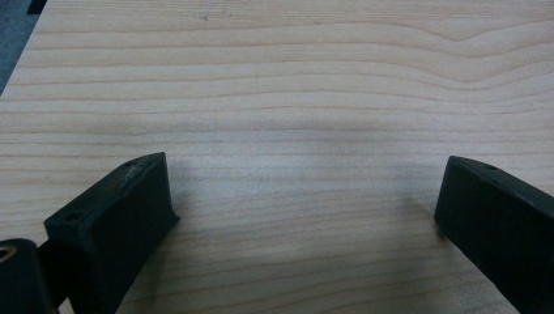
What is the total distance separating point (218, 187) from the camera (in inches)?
4.00

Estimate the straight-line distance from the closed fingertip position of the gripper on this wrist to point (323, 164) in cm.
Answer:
1.2

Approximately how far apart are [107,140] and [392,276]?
11.3cm

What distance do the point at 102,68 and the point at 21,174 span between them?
53mm

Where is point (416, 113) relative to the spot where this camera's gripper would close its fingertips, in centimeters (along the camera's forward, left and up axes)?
(0.2, -4.7, 2.5)

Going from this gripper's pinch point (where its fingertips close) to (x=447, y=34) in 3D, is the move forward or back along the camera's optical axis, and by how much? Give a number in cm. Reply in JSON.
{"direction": "forward", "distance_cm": 2.1}

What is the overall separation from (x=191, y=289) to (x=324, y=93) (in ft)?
0.29

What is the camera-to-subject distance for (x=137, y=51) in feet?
0.42

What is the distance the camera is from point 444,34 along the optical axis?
0.13 metres

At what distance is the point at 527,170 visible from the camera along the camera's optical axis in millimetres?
104

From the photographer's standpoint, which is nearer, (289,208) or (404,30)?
(289,208)

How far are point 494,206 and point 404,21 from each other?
4.17 inches

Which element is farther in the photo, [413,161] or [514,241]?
[413,161]

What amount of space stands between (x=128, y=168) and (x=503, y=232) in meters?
0.10

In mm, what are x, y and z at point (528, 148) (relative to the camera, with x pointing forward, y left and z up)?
(108, -97, 3)

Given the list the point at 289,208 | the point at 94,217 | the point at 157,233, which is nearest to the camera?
the point at 94,217

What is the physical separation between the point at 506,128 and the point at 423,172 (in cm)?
4.1

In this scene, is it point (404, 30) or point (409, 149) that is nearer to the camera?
point (409, 149)

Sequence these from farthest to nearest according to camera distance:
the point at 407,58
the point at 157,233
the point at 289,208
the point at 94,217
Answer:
the point at 407,58 → the point at 289,208 → the point at 157,233 → the point at 94,217

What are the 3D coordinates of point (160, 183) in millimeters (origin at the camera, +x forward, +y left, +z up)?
(79, 33, -7)

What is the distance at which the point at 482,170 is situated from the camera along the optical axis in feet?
0.24

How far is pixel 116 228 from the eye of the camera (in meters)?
0.06

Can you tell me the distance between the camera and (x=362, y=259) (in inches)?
3.59

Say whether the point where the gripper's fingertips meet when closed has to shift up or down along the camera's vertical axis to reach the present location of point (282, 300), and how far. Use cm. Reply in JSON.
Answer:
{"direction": "down", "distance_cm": 3.6}

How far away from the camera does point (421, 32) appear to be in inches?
5.31

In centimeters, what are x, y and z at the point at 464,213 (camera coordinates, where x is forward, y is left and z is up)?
(7.6, -5.1, -1.5)

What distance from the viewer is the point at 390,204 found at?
99 millimetres
